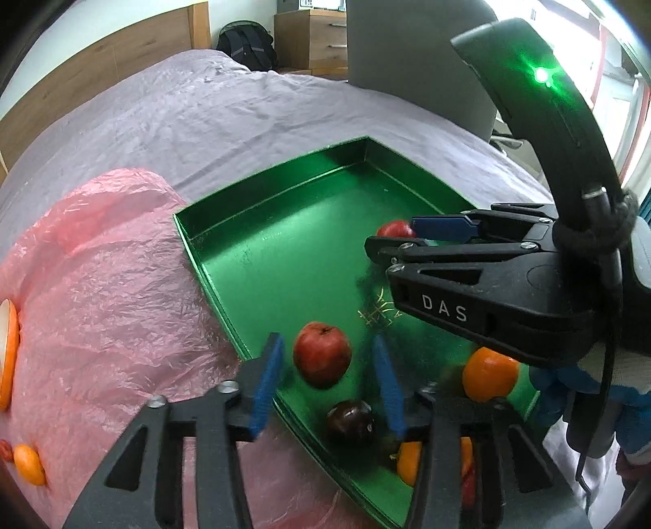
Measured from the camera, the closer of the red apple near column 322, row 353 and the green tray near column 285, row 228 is the red apple.
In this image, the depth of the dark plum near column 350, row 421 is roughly 0.107 m.
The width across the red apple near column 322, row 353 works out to 0.032 m.
